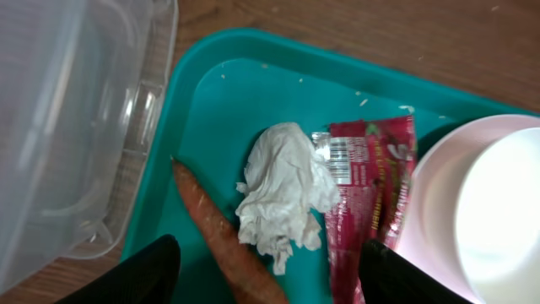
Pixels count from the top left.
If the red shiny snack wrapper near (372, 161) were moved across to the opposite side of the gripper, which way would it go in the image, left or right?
left
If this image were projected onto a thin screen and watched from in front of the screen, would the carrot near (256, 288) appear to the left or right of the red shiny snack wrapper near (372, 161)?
left
